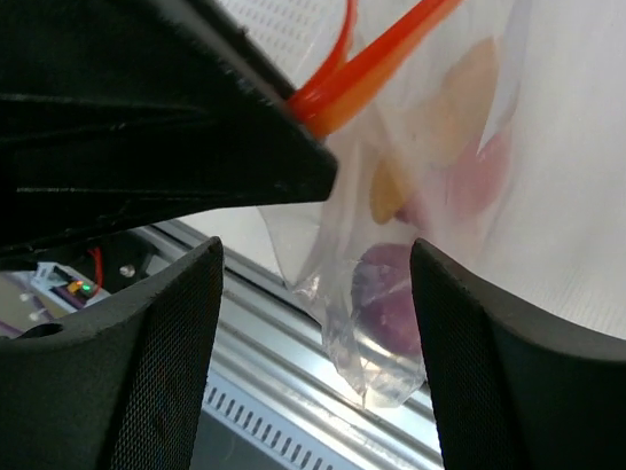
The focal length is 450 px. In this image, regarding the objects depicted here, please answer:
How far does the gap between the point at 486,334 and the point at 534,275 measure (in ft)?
1.077

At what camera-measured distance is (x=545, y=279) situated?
14.79 inches

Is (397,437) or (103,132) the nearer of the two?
(103,132)

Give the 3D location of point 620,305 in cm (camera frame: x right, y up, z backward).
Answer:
(24.9, -5.7, -35.7)

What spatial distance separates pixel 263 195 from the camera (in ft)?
0.357

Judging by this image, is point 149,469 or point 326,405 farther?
point 326,405

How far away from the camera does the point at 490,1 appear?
15.92 inches

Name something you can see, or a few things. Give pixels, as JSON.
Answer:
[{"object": "thin red-orange zipper strip", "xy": [403, 29]}]

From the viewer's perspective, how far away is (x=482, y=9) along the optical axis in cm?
40.6

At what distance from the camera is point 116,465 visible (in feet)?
0.273

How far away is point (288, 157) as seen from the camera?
0.335 ft

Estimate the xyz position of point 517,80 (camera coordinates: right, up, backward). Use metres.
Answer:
(0.183, 0.138, -0.394)

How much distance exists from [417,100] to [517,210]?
13.5cm

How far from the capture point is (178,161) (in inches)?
3.82

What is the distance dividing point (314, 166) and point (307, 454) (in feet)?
1.260

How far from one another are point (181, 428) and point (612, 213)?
1.256ft

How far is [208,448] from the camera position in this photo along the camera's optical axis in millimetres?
450

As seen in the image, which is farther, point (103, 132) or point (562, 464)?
point (103, 132)
